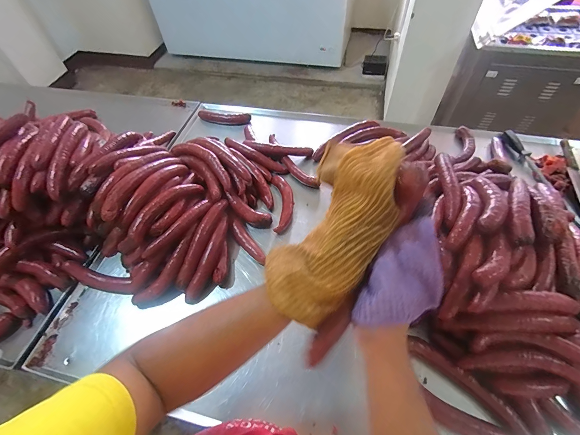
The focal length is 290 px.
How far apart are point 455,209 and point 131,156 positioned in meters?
0.859

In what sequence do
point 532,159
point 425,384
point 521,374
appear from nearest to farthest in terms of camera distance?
1. point 521,374
2. point 425,384
3. point 532,159

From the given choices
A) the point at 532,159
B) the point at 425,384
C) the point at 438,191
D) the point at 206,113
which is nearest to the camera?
the point at 425,384

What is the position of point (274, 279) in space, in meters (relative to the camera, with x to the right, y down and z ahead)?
(-0.019, 0.078, 0.358)

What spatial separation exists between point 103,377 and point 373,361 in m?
0.297

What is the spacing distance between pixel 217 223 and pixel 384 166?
23.48 inches

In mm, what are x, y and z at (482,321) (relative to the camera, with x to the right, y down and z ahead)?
(389, 210, 578)

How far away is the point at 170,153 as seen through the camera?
89.7 centimetres

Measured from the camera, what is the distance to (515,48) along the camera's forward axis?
4.587 feet

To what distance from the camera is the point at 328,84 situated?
8.633 ft

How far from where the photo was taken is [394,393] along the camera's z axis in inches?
12.44

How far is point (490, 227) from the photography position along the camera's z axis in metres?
0.613

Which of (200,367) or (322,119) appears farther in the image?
(322,119)

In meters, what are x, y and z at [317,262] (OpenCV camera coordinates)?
(0.033, 0.053, 0.338)

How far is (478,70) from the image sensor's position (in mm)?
1516

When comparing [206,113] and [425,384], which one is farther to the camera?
[206,113]

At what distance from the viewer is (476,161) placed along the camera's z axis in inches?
35.81

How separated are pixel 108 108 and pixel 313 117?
89.7 cm

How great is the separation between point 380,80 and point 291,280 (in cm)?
262.1

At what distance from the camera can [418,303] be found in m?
0.321

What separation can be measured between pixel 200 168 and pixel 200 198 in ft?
0.377

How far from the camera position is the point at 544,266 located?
0.603 m

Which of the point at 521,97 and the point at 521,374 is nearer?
the point at 521,374
